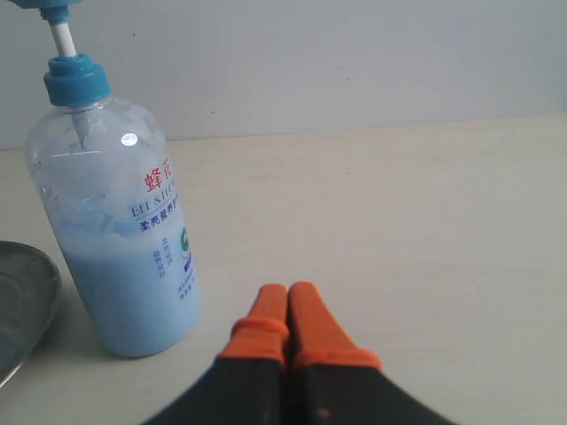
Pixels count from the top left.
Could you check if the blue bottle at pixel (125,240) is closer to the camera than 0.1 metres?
No
